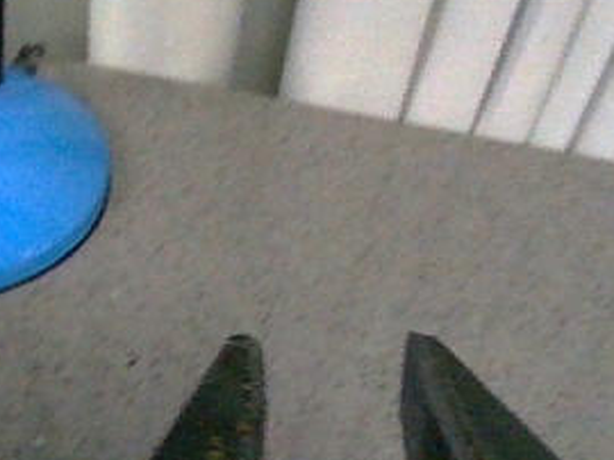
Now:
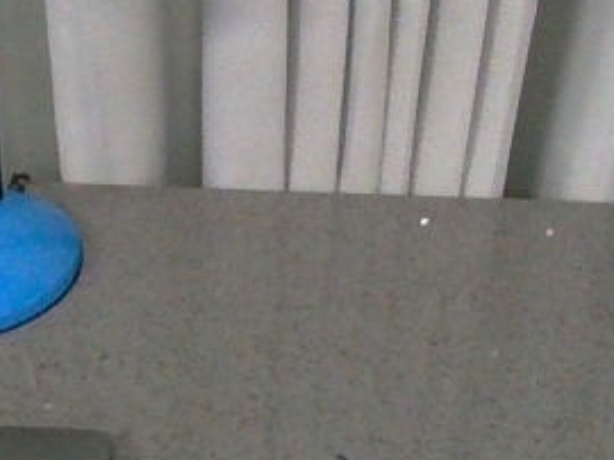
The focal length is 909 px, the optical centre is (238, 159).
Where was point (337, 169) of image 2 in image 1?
[481, 104]
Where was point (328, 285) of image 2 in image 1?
[467, 283]
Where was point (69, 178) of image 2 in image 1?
[100, 62]
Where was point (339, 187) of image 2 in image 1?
[476, 129]
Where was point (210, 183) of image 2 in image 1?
[297, 96]
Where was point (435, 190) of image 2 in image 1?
[608, 150]
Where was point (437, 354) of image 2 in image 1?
out of view
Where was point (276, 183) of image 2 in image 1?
[388, 109]
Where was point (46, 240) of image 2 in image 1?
[60, 152]
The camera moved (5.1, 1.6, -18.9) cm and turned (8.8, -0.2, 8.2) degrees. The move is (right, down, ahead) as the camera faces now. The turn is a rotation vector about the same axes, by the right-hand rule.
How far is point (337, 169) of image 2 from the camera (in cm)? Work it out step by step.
In image 1: (481, 104)
Lens distortion: small
Without the rotation = (481, 104) rotated by (-8.8, 0.2, -8.2) degrees = (484, 209)
Disparity in x = 484 - 337 = 147 px
Pixels from centre = 484 - 238 = 246 px
Depth = (focal length × move right - pixels from centre × move ahead) / disparity = (909 × 5.1 - 246 × (-18.9)) / 147 = (4635.9 - (-4649.4)) / 147 = 9285.3 / 147 = 63.2 cm
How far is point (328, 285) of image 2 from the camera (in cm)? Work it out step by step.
In image 1: (467, 283)
Lens distortion: small
Without the rotation = (467, 283) rotated by (-8.8, 0.2, -8.2) degrees = (504, 393)
Disparity in x = 504 - 328 = 176 px
Pixels from centre = 504 - 238 = 266 px
Depth = (focal length × move right - pixels from centre × move ahead) / disparity = (909 × 5.1 - 266 × (-18.9)) / 176 = (4635.9 - (-5027.4)) / 176 = 9663.3 / 176 = 54.9 cm
